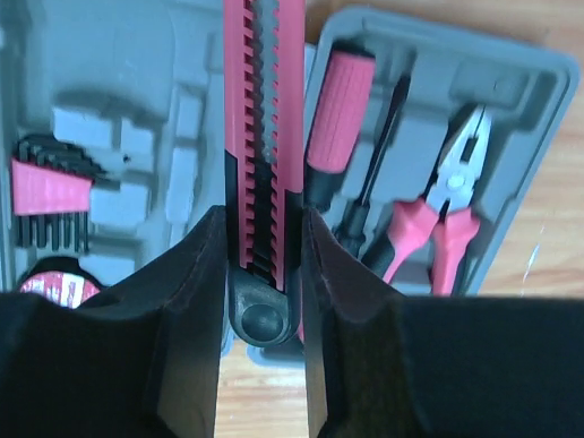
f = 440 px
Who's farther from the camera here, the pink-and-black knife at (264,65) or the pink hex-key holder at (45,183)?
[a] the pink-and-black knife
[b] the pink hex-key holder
[b] the pink hex-key holder
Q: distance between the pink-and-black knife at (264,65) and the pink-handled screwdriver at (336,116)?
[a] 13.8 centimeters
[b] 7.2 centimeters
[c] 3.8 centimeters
[b] 7.2 centimeters
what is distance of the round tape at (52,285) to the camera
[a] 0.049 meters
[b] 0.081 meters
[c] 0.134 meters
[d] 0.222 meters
[d] 0.222 meters
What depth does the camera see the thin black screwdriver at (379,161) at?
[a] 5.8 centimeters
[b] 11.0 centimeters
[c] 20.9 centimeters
[c] 20.9 centimeters
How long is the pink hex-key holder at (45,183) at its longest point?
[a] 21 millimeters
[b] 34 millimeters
[b] 34 millimeters
